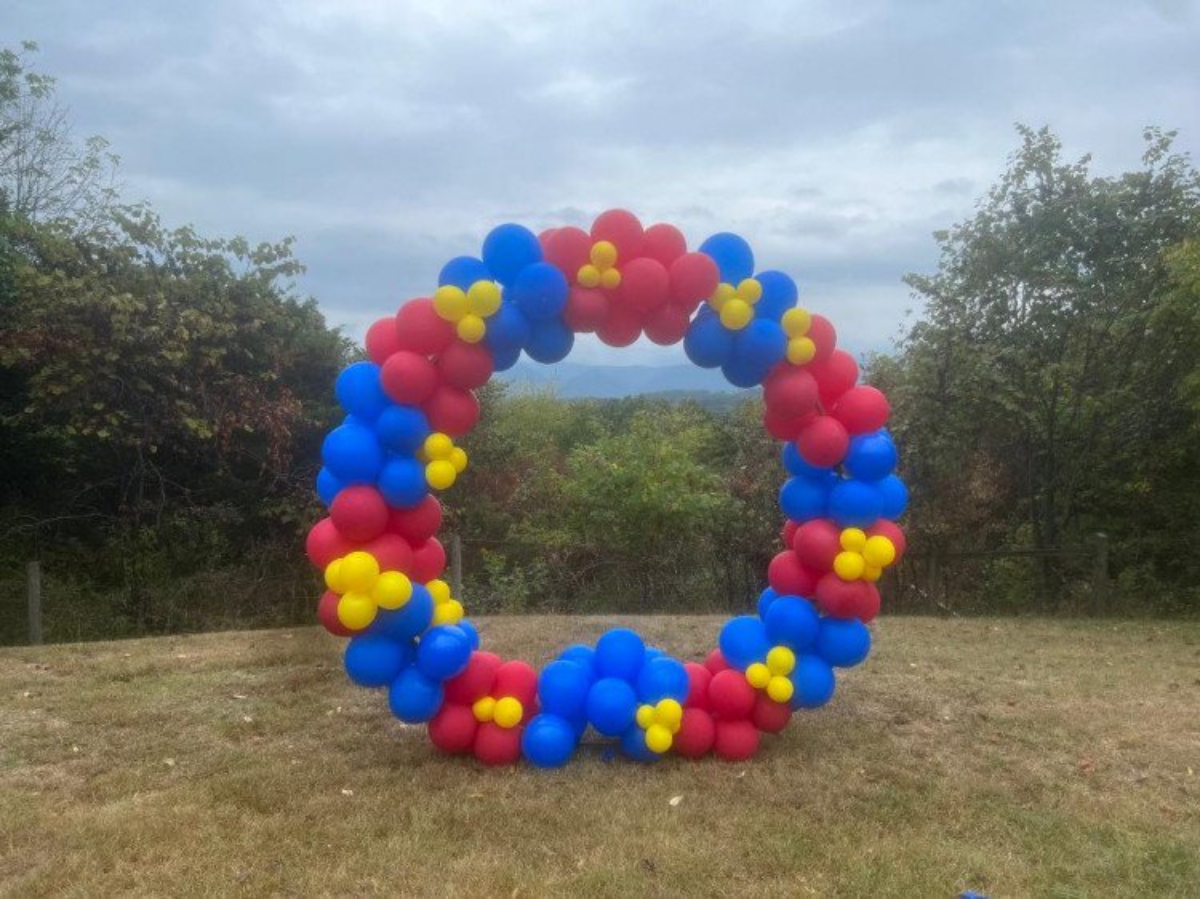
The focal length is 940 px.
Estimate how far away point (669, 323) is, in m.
5.602
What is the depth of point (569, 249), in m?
5.457
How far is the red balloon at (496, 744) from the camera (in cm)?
552.0
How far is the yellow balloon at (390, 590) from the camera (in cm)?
518.0
